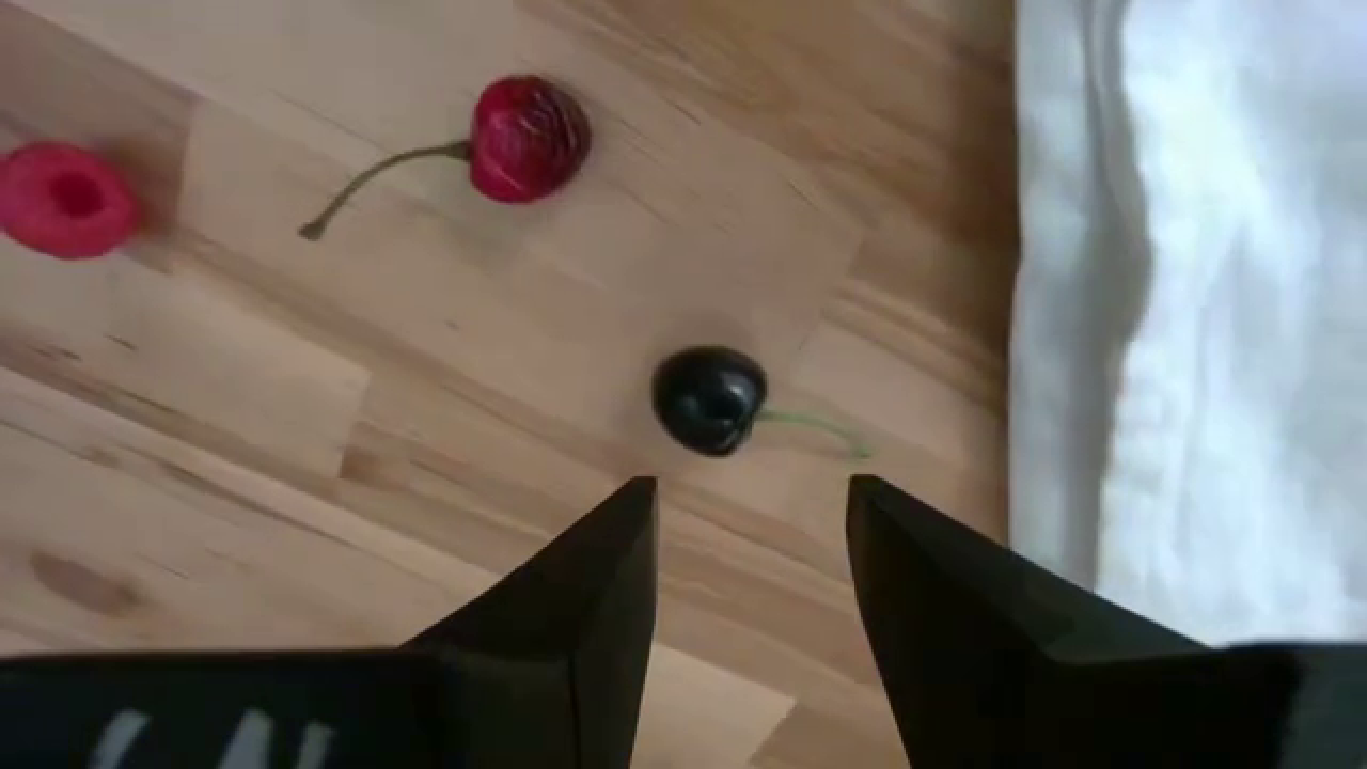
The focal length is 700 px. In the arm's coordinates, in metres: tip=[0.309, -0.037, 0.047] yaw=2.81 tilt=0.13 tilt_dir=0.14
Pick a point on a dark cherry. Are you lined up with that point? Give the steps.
Dark cherry: pixel (710, 400)
Where the gripper would land: (770, 391)
Offset right in the picture ~ -0.013 m
Offset up in the picture ~ 0.000 m
Picture right, in the arm's axes = (cos(yaw), sin(yaw)) = (cos(2.81), sin(2.81)) = (-0.946, 0.326)
Picture up, in the arm's axes = (-sin(yaw), cos(yaw)) = (-0.326, -0.946)
Move = offset right * picture right + offset up * picture up = -0.013 * (-0.946, 0.326) + 0.000 * (-0.326, -0.946) = (0.012, -0.004) m
New position = tip + move = (0.309, -0.037) + (0.012, -0.004) = (0.321, -0.041) m
Distance to move = sqrt(0.012**2 + (-0.004)**2) = 0.013 m
Lined up (within 0.02 m)? 0.013 < 0.02, so yes
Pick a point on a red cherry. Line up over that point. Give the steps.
Red cherry: pixel (526, 135)
Where the gripper would land: (770, 391)
Offset right in the picture ~ -0.047 m
Offset up in the picture ~ 0.051 m
Picture right, in the arm's axes = (cos(yaw), sin(yaw)) = (cos(2.81), sin(2.81)) = (-0.946, 0.326)
Picture up, in the arm's axes = (-sin(yaw), cos(yaw)) = (-0.326, -0.946)
Move = offset right * picture right + offset up * picture up = -0.047 * (-0.946, 0.326) + 0.051 * (-0.326, -0.946) = (0.028, -0.064) m
New position = tip + move = (0.309, -0.037) + (0.028, -0.064) = (0.337, -0.101) m
Distance to move = sqrt(0.028**2 + (-0.064)**2) = 0.070 m
Lined up already (within 0.02 m)? 0.070 >= 0.02, so no
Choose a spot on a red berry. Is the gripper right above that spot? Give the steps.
Red berry: pixel (69, 201)
Where the gripper would land: (770, 391)
Offset right in the picture ~ -0.140 m
Offset up in the picture ~ 0.039 m
Picture right, in the arm's axes = (cos(yaw), sin(yaw)) = (cos(2.81), sin(2.81)) = (-0.946, 0.326)
Picture up, in the arm's axes = (-sin(yaw), cos(yaw)) = (-0.326, -0.946)
Move = offset right * picture right + offset up * picture up = -0.140 * (-0.946, 0.326) + 0.039 * (-0.326, -0.946) = (0.120, -0.083) m
New position = tip + move = (0.309, -0.037) + (0.120, -0.083) = (0.429, -0.120) m
Distance to move = sqrt(0.120**2 + (-0.083)**2) = 0.146 m
Lined up (within 0.02 m)? 0.146 >= 0.02, so no
